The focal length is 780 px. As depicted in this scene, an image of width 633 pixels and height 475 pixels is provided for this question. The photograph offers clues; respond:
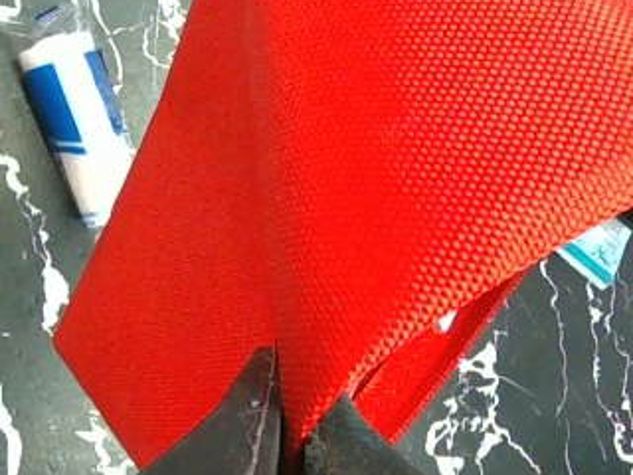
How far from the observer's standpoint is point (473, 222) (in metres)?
0.110

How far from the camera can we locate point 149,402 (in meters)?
0.166

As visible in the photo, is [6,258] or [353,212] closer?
[353,212]

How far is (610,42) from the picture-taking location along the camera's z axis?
0.114 meters

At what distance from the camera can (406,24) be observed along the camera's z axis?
4.93 inches

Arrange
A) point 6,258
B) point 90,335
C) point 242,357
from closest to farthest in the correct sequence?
point 242,357 → point 90,335 → point 6,258

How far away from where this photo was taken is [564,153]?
10.9 centimetres

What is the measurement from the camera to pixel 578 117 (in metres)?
0.110

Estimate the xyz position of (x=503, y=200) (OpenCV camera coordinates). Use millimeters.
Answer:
(26, -5, 110)

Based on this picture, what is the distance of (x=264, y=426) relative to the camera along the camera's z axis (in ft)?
0.329

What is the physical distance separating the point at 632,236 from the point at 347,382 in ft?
1.462

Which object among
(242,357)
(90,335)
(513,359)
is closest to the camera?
(242,357)

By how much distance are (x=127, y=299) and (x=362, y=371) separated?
0.268ft

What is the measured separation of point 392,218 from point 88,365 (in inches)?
3.92

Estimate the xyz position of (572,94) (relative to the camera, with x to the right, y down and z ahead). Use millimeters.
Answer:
(36, -20, 112)

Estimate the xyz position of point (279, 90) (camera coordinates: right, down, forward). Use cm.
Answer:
(-0.6, -2.5, 13.4)

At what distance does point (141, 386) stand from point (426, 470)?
31.5 cm

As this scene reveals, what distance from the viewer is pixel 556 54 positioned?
11.5 centimetres

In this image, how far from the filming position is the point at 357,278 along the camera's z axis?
0.114 m

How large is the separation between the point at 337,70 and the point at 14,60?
25.9cm

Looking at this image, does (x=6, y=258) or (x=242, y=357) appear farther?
(x=6, y=258)

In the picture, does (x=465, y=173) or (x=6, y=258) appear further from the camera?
(x=6, y=258)

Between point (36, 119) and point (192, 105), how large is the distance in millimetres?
205
